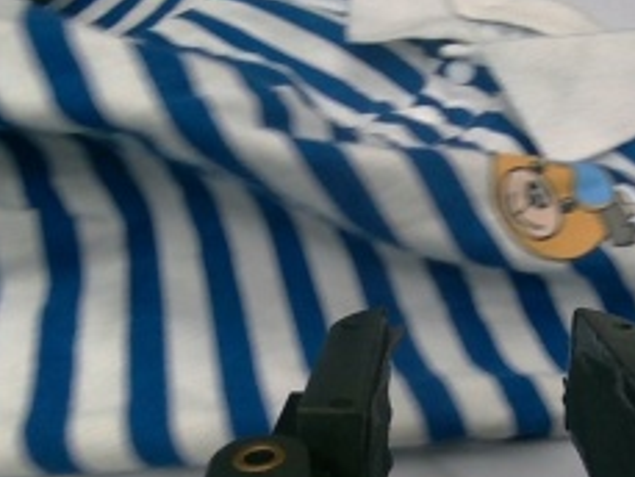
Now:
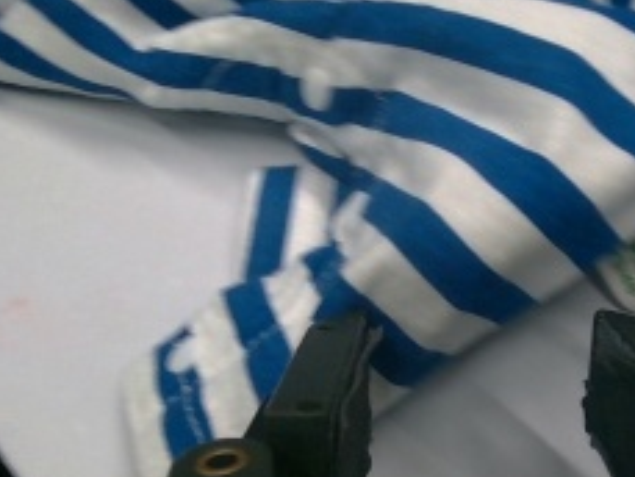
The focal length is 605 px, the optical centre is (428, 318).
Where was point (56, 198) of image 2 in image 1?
out of view
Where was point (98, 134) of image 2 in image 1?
out of view
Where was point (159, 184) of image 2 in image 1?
out of view
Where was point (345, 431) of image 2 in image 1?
on the gripper
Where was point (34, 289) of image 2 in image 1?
out of view
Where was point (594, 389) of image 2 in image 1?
on the gripper
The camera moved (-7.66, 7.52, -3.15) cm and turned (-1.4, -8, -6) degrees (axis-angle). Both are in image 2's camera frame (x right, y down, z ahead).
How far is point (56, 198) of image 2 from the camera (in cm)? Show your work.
Same point in image 1: out of view, so can't triangulate
Depth ≈ 15.6 cm
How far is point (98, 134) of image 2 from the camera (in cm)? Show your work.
Same point in image 1: out of view, so can't triangulate
Depth ≈ 16.9 cm
